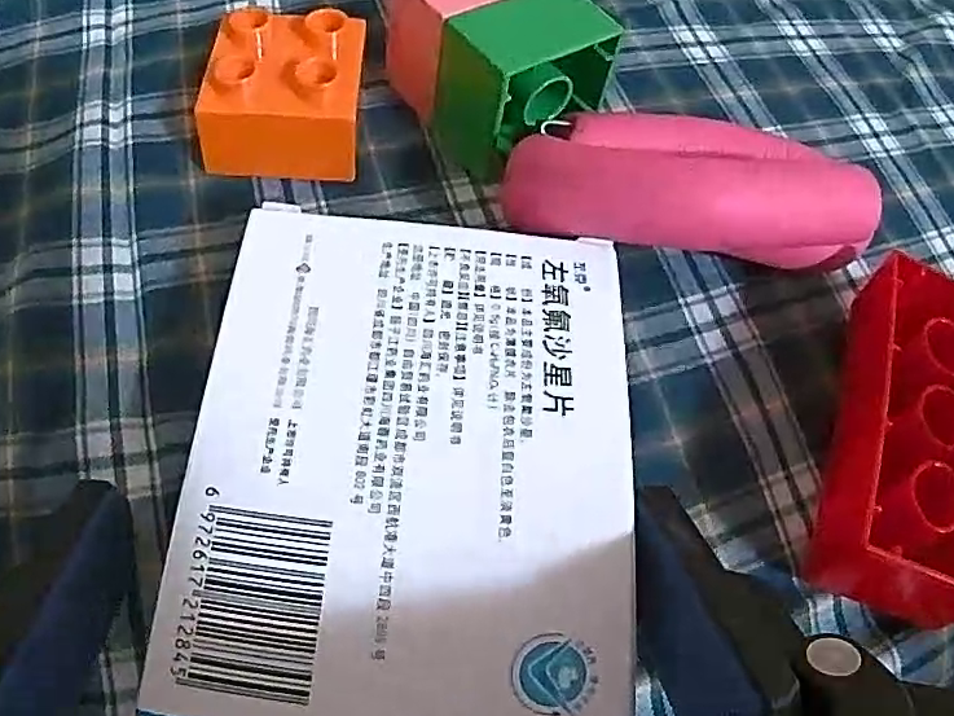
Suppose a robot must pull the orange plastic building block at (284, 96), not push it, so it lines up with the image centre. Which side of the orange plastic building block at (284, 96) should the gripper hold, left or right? right
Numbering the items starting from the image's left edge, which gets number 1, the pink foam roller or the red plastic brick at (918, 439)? the pink foam roller
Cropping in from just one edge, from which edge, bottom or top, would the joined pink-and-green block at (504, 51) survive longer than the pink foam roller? bottom
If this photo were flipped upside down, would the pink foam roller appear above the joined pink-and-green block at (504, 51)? yes
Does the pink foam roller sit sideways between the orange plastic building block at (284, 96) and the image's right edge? yes
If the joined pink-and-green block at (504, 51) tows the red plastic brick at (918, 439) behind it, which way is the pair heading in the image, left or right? left
